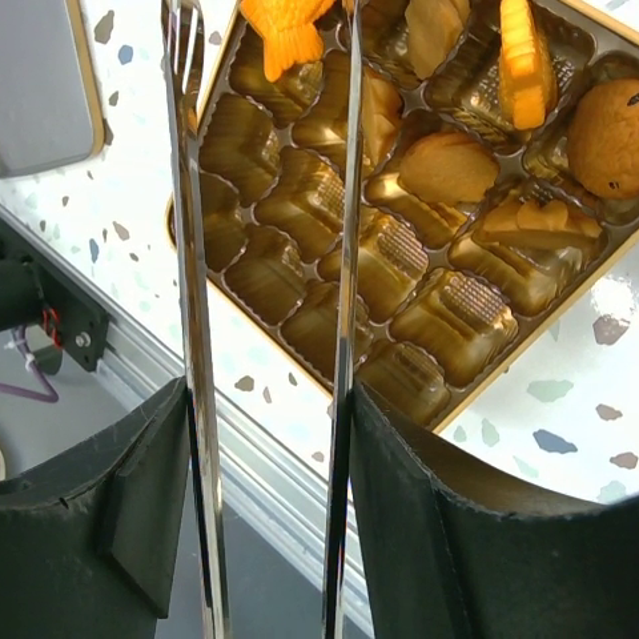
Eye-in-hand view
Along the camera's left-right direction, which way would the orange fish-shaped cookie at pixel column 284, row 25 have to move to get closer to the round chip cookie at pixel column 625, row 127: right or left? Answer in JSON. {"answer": "right"}
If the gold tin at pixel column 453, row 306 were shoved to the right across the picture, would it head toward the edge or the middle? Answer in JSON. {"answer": "the edge"}
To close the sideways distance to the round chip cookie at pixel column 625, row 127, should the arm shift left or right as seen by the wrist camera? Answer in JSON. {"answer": "right"}
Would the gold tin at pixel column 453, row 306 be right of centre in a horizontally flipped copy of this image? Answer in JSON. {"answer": "no"}
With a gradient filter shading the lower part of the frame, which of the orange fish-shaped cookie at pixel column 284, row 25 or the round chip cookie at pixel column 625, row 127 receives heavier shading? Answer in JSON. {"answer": "the round chip cookie"}
